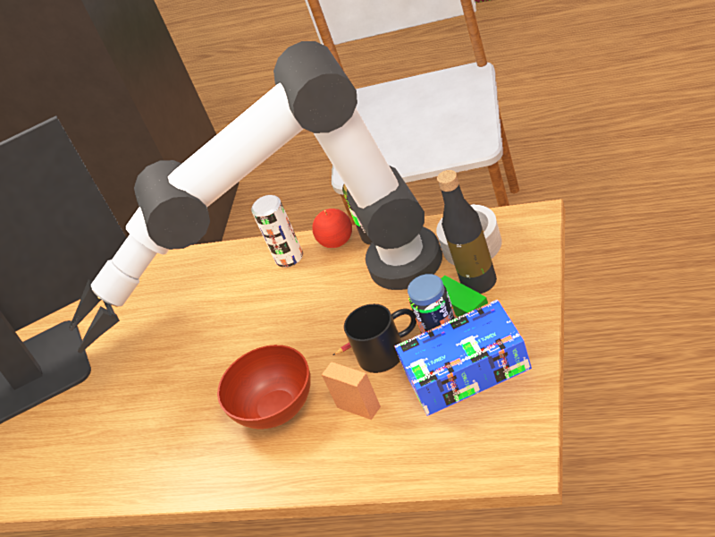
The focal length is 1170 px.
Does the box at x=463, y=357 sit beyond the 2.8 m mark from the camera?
nope

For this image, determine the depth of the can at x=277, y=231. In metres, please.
2.03 m from the camera.

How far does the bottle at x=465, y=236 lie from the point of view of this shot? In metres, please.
Its depth is about 1.83 m.

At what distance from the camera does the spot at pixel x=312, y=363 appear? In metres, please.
It's 1.91 m away.

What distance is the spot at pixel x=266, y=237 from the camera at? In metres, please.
I'd say 2.05 m.

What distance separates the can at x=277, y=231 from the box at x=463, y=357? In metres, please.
~0.46 m

